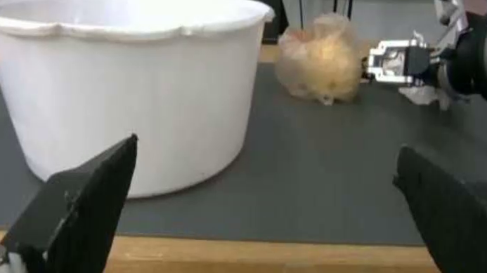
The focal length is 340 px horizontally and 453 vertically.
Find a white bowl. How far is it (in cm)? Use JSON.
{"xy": [98, 67], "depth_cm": 18.5}
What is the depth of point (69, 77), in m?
0.19
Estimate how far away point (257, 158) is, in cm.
29.1
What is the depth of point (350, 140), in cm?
32.7
